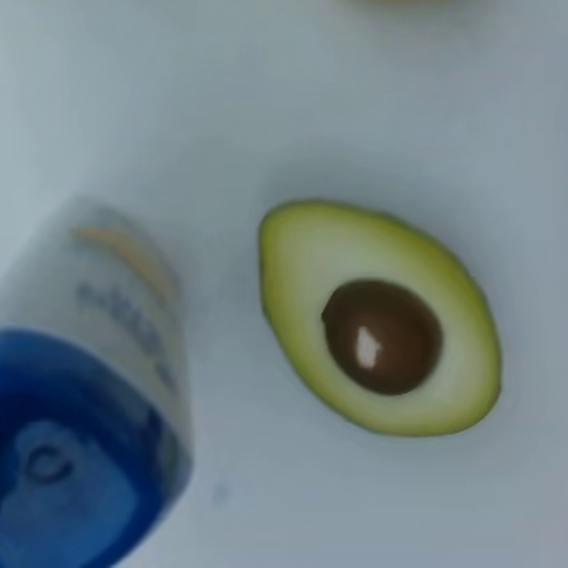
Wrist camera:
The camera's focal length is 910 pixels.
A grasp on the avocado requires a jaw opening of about 7 cm.
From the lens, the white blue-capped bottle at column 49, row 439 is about 15 cm away.
